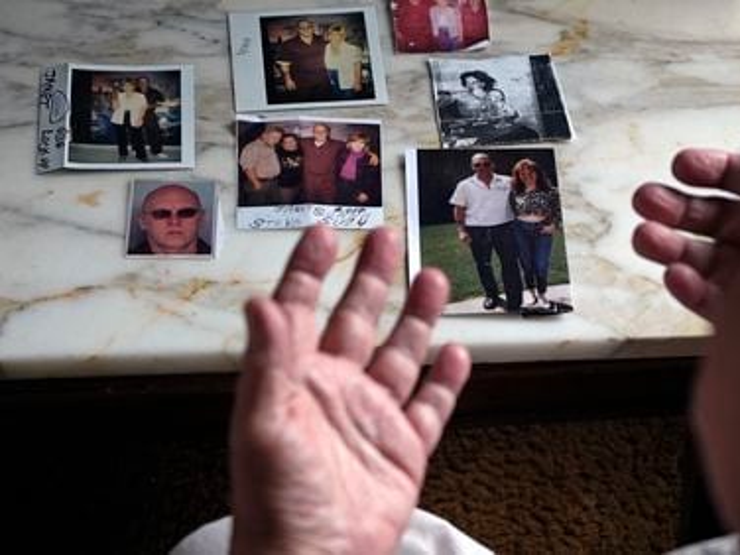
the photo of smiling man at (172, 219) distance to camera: 4.4 ft
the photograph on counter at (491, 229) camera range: 4.4 ft
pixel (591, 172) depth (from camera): 4.6 ft
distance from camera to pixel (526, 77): 4.7 ft
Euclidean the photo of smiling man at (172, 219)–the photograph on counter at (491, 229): 0.6 ft
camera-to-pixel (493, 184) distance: 4.5 ft
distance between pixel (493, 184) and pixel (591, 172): 0.2 ft
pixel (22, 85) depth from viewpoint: 4.6 ft
